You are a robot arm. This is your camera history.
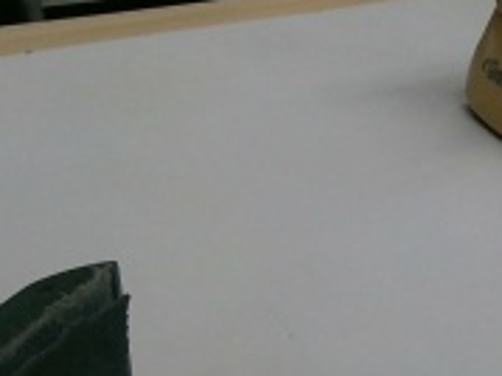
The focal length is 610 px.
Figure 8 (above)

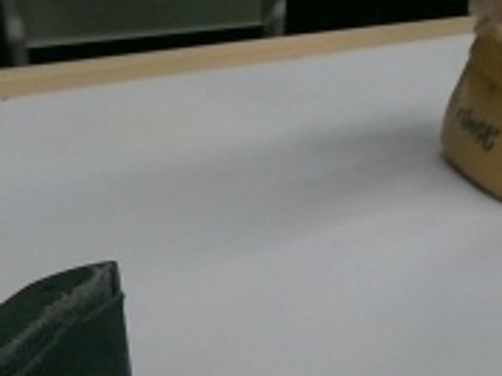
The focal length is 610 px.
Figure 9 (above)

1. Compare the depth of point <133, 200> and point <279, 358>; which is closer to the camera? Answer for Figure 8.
It looks like point <279, 358> is nearer.
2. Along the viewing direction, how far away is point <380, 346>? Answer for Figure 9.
Looks like 21.7 cm.
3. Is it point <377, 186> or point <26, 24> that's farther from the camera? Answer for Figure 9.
Point <26, 24> is deeper.
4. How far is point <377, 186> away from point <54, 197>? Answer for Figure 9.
Close to 15.3 cm.
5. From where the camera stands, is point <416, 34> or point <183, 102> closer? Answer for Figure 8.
Going with point <183, 102>.
